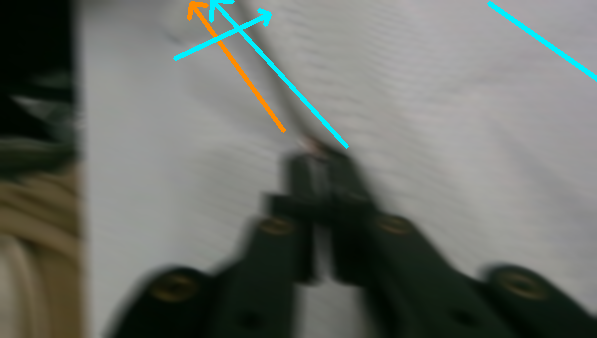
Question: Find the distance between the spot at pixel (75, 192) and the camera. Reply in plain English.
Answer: Its depth is about 25 cm.

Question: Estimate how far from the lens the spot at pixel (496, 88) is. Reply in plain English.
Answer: I'd say 14 cm.

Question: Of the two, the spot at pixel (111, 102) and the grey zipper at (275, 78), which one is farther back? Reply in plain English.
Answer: Looks like the spot at pixel (111, 102).

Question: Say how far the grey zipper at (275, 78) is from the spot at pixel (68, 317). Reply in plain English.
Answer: 21 cm or so.

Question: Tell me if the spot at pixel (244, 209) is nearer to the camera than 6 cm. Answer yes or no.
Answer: No.

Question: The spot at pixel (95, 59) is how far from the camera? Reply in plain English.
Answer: Around 24 cm.

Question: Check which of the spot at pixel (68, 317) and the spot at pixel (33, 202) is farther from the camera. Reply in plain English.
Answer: Probably the spot at pixel (33, 202).

